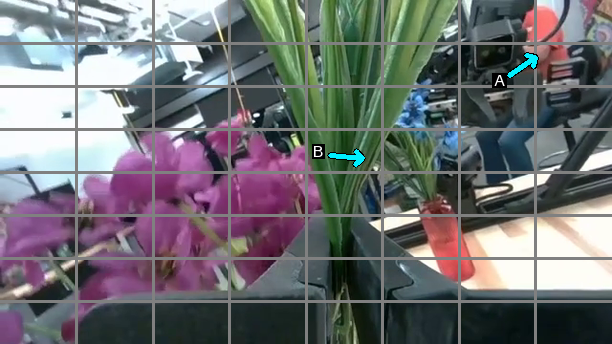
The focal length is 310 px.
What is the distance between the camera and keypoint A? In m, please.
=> 0.38 m
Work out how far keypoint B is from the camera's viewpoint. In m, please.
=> 0.09 m
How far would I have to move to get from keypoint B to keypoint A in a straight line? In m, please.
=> 0.42 m
